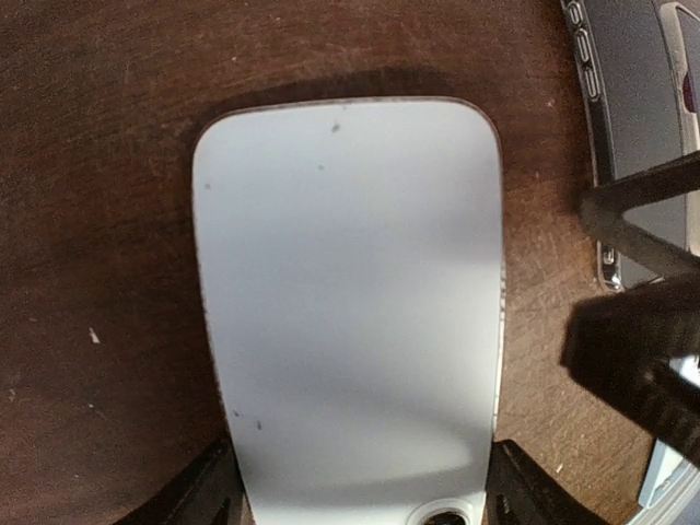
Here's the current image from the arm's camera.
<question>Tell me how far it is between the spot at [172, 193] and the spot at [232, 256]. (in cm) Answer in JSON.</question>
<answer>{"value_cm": 2.4}</answer>
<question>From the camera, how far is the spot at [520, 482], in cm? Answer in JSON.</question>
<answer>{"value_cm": 7.1}</answer>
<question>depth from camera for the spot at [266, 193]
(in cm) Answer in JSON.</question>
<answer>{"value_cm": 7.5}</answer>
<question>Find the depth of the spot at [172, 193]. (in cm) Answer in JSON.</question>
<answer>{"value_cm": 8.0}</answer>
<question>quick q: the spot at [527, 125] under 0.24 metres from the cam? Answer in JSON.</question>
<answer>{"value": true}</answer>
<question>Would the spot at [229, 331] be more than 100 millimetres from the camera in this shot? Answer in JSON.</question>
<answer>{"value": false}</answer>
